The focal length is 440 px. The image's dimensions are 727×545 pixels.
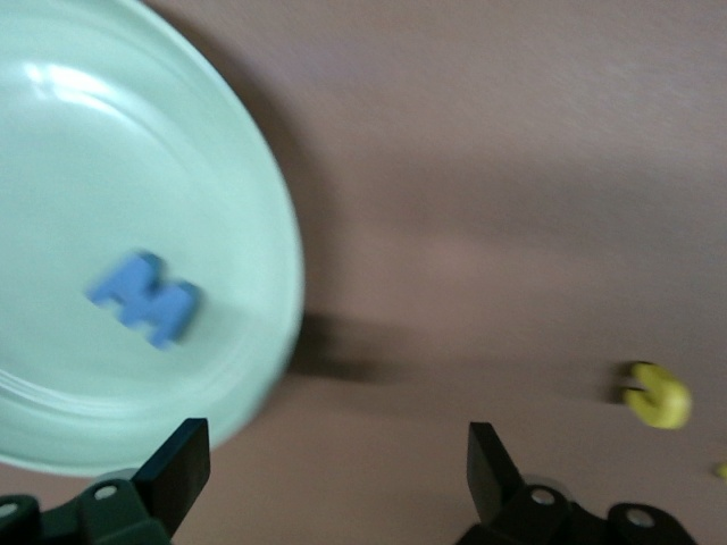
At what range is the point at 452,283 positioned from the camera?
19.0 centimetres

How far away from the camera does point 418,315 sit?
196mm

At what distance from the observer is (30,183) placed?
0.175m

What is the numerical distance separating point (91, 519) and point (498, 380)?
16.6 cm

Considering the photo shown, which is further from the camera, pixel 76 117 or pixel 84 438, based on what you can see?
pixel 84 438

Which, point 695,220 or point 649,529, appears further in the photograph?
point 695,220

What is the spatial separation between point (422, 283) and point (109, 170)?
13.4 cm

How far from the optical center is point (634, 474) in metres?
0.226

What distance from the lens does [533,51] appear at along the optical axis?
6.24 inches

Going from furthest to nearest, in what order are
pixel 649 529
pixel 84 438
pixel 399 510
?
1. pixel 399 510
2. pixel 84 438
3. pixel 649 529

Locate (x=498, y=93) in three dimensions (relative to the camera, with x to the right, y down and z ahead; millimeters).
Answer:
(49, -69, 164)

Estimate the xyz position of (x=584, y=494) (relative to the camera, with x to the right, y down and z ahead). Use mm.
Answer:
(115, 115, 232)

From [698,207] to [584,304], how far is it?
0.058 meters

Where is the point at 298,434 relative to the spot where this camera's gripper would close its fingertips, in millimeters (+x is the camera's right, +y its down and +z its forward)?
(-24, 16, 56)

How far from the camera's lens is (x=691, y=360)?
20.2 centimetres

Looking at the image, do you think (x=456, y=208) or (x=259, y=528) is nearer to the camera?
(x=456, y=208)

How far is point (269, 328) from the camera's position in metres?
0.177

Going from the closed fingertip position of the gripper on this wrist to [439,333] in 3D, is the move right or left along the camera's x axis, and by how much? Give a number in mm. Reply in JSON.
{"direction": "right", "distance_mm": 43}

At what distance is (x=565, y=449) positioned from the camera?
22.1cm

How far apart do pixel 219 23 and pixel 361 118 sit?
6.0cm

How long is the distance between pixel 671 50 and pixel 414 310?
13.7 centimetres

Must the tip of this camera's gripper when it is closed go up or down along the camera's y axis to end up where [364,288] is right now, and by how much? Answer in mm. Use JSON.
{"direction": "up", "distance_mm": 57}

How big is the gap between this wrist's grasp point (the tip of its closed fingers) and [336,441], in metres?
0.060

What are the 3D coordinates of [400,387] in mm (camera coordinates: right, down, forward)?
(16, 52, 209)

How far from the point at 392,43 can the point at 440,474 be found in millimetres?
201

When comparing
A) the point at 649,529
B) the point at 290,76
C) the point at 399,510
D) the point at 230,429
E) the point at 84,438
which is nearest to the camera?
the point at 649,529

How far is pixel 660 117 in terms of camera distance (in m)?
0.166
